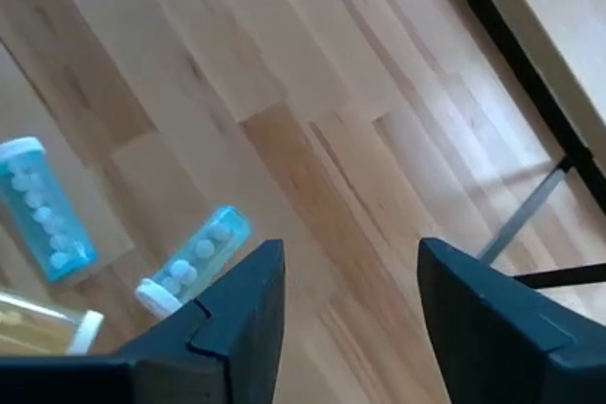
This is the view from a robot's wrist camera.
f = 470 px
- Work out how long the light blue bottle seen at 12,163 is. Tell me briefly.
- Measured along its longest side, the light blue bottle seen at 12,163 is about 6.5cm.
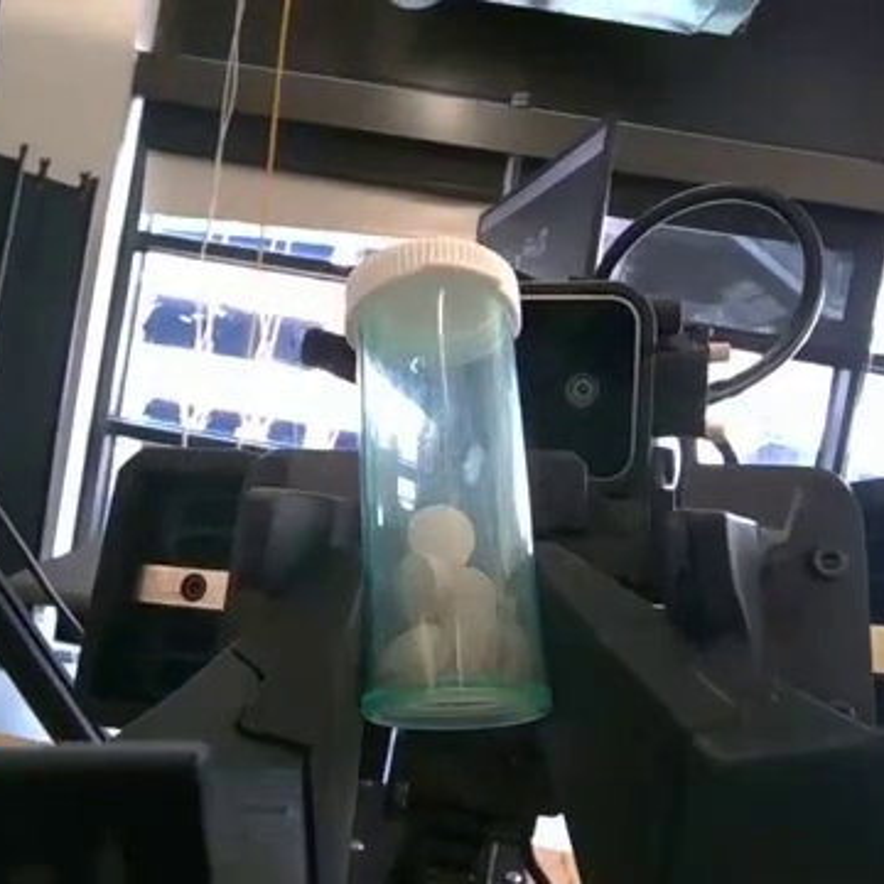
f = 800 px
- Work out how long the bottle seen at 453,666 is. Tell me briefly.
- Measured along its longest side, the bottle seen at 453,666 is about 6.2cm.
